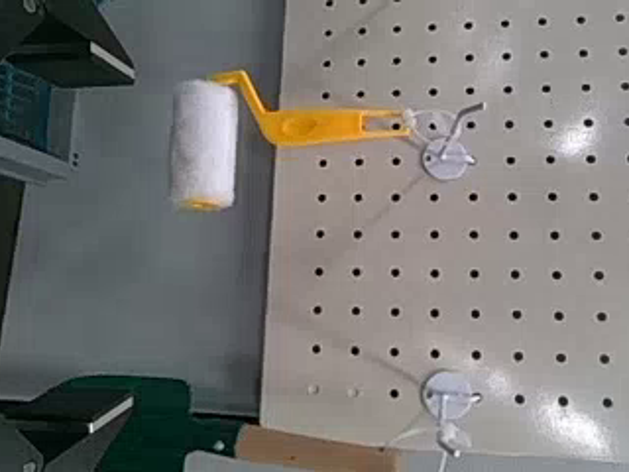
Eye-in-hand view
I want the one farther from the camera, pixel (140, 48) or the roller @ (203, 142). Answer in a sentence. Of pixel (140, 48) and the roller @ (203, 142), the one farther from the camera is pixel (140, 48).
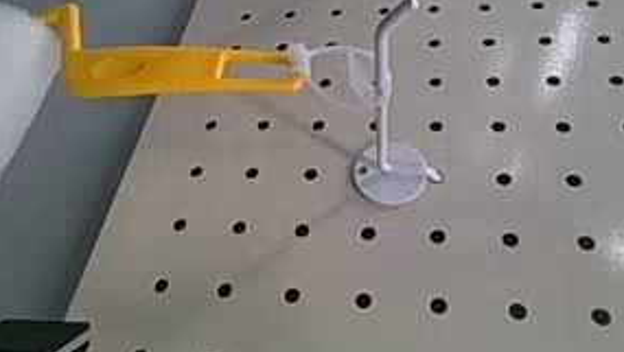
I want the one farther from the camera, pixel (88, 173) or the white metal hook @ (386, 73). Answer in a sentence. Of pixel (88, 173) and the white metal hook @ (386, 73), the one farther from the camera is pixel (88, 173).
